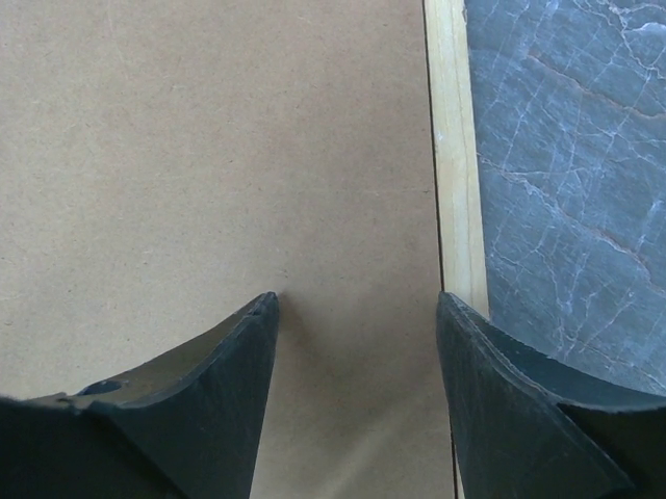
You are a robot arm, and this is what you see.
(1) Depth of the surface at (86,458) from the viewer? Answer in a sentence.
Solution: Its depth is about 5.3 centimeters.
(2) Estimate how far from the lens the surface at (603,257) is. Answer in a sentence.
Solution: It's roughly 16.9 centimeters from the lens.
(3) Quick sanity check: the surface at (572,360) more than 12 centimeters out from the camera?
Solution: Yes.
(4) In three-dimensional space, how far apart are the surface at (86,458) and the surface at (393,168)? Answer in a sentence.
Solution: It's about 13.5 centimeters.
(5) In this photo, does the surface at (63,316) lie less than 9 centimeters from the point the shot was taken from?
Solution: No.
(6) Please determine how far apart the surface at (572,360) and the surface at (603,257) are. Tell me briefly.
Solution: approx 4.2 centimeters
